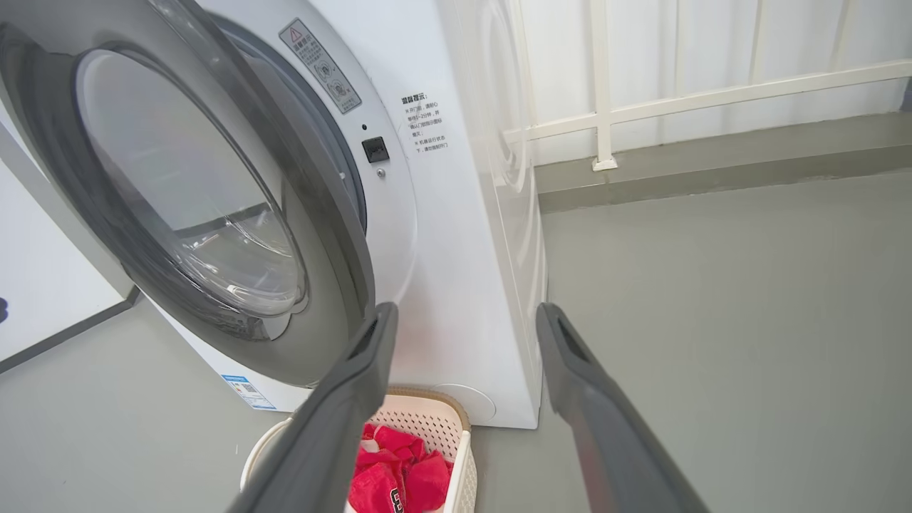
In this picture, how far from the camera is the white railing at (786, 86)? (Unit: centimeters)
96.5 cm
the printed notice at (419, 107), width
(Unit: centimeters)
3.3 cm
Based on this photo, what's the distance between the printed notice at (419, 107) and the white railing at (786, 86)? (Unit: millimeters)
1285 mm
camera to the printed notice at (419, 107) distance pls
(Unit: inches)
11.8 in
